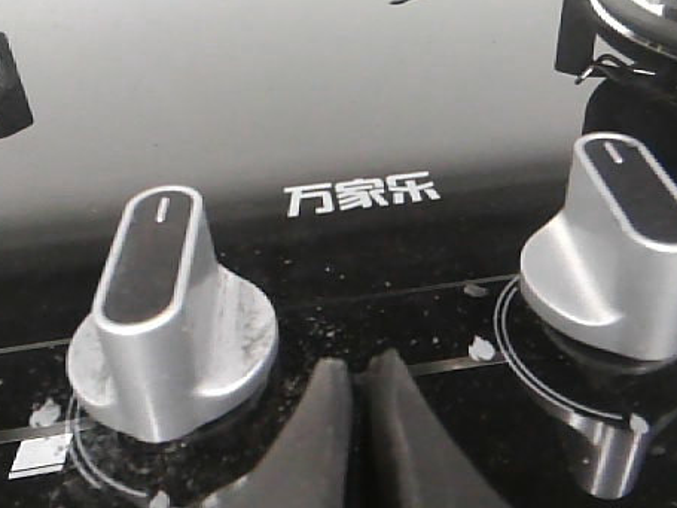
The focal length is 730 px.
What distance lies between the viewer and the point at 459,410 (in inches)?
6.38

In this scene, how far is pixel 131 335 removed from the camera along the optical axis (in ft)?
0.416

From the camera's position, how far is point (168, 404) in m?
0.138

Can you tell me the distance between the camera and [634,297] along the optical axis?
14.6 centimetres

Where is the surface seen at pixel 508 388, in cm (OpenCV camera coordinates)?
(3.8, 3.0, 16.6)

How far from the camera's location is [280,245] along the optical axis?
214 millimetres

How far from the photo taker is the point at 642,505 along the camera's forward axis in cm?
14.3

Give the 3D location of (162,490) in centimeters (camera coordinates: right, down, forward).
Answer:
(-3.4, 4.6, 15.0)

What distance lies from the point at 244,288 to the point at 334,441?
3.12 inches

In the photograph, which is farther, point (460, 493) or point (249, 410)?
point (249, 410)

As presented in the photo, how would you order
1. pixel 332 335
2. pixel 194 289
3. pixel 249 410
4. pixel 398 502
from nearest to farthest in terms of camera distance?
pixel 398 502
pixel 194 289
pixel 249 410
pixel 332 335

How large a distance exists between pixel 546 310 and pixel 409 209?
74mm

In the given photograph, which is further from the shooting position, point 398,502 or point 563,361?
point 563,361

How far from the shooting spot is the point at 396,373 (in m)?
0.106

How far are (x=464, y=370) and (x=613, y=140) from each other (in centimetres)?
6.3

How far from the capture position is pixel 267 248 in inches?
8.39

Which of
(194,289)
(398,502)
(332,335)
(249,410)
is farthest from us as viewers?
(332,335)

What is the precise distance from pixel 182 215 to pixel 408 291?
0.068m

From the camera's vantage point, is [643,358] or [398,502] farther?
[643,358]

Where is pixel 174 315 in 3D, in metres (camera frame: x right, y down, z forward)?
(-0.028, 0.011, 0.130)

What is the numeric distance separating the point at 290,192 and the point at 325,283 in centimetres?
4.8

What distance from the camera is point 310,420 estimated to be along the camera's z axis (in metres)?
0.093
